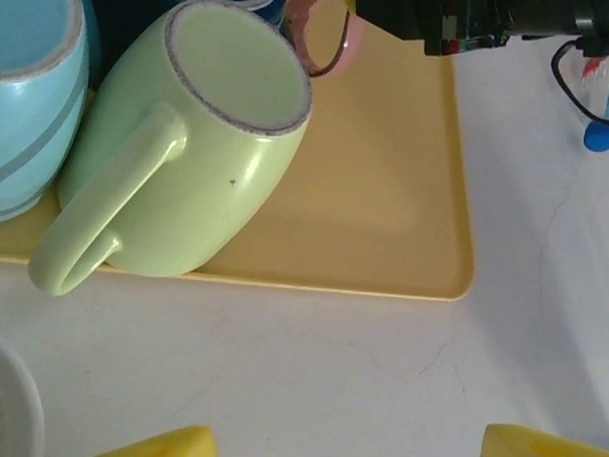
> Estimate depth: the green mug @ [200, 139].
1. 0.173 m
2. 0.097 m
3. 0.054 m
4. 0.030 m
1
> So how far is the point at [405, 297] from the green mug @ [200, 139]?
1. 0.213 m
2. 0.382 m
3. 0.066 m
4. 0.118 m
1
> How far is the point at [184, 381] from me, looking through this camera?
1. 0.090 m
2. 0.436 m
3. 0.257 m
4. 0.152 m
3
> Need the closer of the tray @ [367, 216] and the point at [600, 85] to the camera.
1. the tray @ [367, 216]
2. the point at [600, 85]
1
> Between the point at [140, 55] and the tray @ [367, 216], what's the distance?
1. 0.349 m
2. 0.067 m
3. 0.117 m
4. 0.202 m
4
> Find the distance between the point at [355, 315] and the point at [600, 85].
1. 0.070 m
2. 0.130 m
3. 0.448 m
4. 0.241 m
3
> What's farther from the viewpoint: the point at [140, 55] or the point at [141, 413]?
1. the point at [141, 413]
2. the point at [140, 55]
1
> Estimate depth: the point at [405, 297].
1. 0.345 m
2. 0.217 m
1
